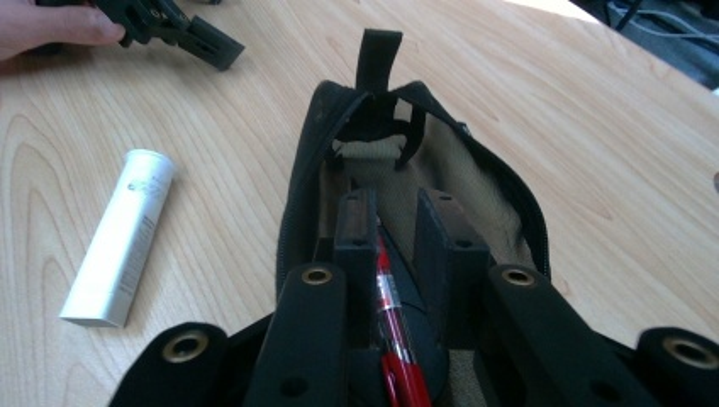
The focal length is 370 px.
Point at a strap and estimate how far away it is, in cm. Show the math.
Pixel: (380, 41)
Opposite edges: (360, 56), (392, 63)
Apparent size = √((392 - 360)² + (63 - 56)²) = 33 px
True size ≈ 1.6 cm
Depth = focal length × true size / apparent size = 370 × 1.6 / 33 = 17.9 cm
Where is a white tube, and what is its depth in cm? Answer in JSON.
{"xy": [99, 302], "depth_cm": 15.8}
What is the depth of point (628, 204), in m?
0.23
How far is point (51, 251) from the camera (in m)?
0.19
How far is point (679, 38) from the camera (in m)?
1.44
